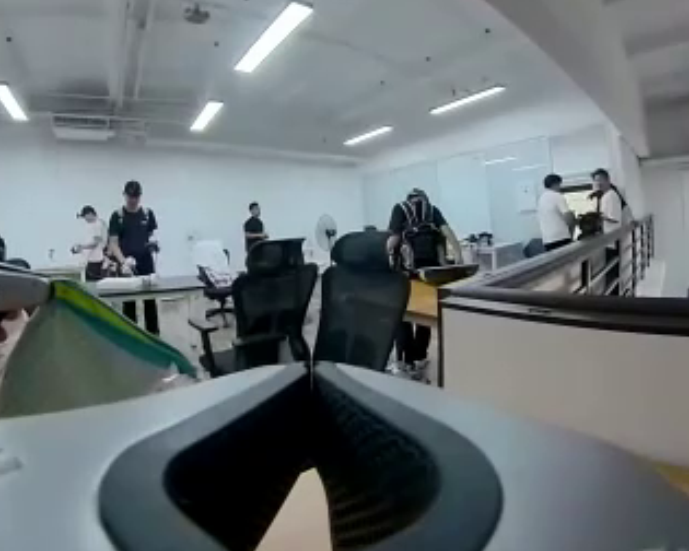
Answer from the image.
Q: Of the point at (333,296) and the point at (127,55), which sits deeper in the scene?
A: The point at (127,55) is deeper.
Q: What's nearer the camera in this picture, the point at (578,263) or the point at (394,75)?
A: The nearer one is the point at (578,263).
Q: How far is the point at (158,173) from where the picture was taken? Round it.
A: 4.9 m or so.
